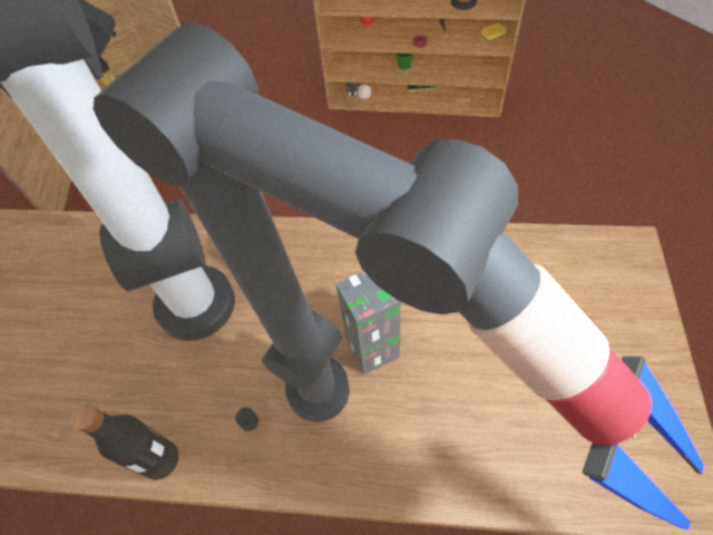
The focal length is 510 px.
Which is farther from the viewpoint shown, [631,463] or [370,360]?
[370,360]

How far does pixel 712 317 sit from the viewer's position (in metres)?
1.81

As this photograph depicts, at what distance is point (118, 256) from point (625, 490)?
65.6cm

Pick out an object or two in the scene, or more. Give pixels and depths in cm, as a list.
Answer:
- cylinder (246, 419): 79.2 cm
- bottle (127, 441): 65.9 cm
- box (370, 321): 70.1 cm

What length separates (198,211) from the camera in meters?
0.42

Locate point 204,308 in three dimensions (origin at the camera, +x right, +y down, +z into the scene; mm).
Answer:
(-264, 70, 888)

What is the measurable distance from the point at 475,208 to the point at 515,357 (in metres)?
0.11

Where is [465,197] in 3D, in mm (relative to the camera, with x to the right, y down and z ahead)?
(64, -41, 301)

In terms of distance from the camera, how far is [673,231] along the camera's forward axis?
201.5cm

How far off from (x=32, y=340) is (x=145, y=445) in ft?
1.30

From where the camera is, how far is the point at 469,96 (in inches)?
96.91

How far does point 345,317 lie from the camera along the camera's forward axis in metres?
0.76

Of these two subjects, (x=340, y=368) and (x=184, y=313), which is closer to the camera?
(x=340, y=368)

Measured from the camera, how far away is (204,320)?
88.4cm

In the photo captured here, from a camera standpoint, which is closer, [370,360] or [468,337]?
[370,360]

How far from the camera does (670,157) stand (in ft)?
7.28

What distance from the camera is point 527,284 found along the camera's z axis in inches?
12.85

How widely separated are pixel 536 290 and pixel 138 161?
293 millimetres
